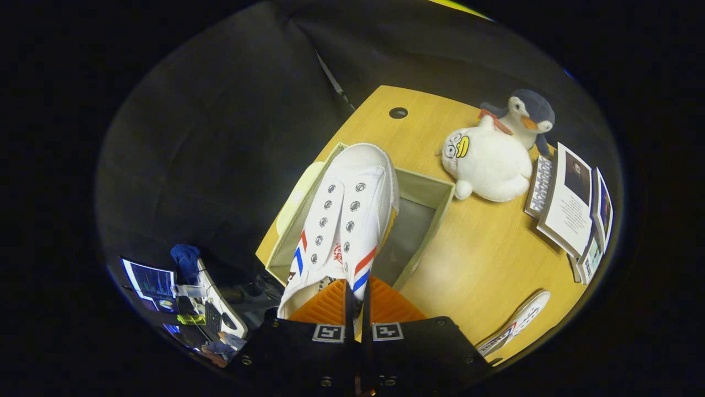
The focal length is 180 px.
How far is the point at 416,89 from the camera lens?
1.623 feet

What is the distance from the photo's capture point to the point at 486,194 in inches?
10.98

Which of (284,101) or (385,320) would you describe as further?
(284,101)

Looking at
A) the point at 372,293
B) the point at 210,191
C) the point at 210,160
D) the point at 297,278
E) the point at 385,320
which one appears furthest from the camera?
the point at 210,191

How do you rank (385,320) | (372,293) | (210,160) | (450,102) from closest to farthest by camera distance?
(385,320) < (372,293) < (450,102) < (210,160)

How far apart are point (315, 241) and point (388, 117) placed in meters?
0.493

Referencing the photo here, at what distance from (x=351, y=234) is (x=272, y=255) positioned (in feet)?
0.631

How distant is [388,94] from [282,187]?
740 mm

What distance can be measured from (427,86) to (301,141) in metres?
0.650

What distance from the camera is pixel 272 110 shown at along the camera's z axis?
0.602m

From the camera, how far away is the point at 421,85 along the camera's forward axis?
46.3 centimetres

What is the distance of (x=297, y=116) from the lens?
0.713 m

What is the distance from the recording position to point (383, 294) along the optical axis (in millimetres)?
106

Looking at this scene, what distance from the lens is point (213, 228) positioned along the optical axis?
0.699 meters

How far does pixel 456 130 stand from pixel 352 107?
2.593ft

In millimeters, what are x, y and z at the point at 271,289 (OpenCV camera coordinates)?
(-447, 494, 756)

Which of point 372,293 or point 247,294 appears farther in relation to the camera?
point 247,294

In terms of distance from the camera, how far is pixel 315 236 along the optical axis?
0.497ft

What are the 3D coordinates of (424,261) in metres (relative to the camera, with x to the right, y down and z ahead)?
(0.135, 0.130, 0.339)

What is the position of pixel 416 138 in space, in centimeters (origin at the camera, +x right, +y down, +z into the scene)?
(15.0, -20.2, 42.8)

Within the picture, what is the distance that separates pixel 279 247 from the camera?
265 mm

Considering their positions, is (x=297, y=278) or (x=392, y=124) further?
(x=392, y=124)

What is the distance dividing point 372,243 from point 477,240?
303 millimetres
